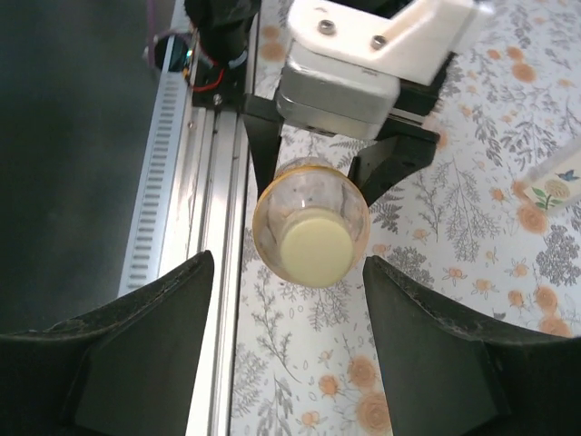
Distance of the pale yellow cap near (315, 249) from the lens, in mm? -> 141 mm.
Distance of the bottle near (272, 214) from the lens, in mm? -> 175 mm.
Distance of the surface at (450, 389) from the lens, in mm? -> 69 mm.
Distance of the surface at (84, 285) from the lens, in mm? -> 388 mm.
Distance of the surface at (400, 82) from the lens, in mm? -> 127 mm.
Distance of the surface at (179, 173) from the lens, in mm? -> 450 mm.
